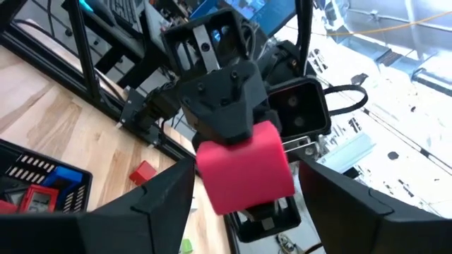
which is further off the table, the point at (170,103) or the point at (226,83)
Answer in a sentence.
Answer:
The point at (226,83) is higher.
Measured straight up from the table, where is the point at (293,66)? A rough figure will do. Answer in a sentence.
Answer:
Its height is 40 cm.
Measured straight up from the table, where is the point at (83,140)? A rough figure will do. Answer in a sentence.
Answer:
It's 0 cm up.
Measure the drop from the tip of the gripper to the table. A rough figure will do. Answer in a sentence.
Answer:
I'd estimate 34 cm.
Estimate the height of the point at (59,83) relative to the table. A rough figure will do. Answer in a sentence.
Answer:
It's 0 cm up.
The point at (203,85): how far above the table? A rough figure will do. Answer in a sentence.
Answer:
It's 34 cm up.
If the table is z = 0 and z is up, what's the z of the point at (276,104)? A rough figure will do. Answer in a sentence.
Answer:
Its height is 36 cm.
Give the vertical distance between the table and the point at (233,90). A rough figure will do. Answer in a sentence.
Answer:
Its height is 35 cm.
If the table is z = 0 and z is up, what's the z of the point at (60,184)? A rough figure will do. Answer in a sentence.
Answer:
It's 5 cm up.
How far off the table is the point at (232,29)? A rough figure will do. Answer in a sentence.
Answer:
It's 37 cm up.
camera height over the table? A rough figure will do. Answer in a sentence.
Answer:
The camera is at 37 cm.
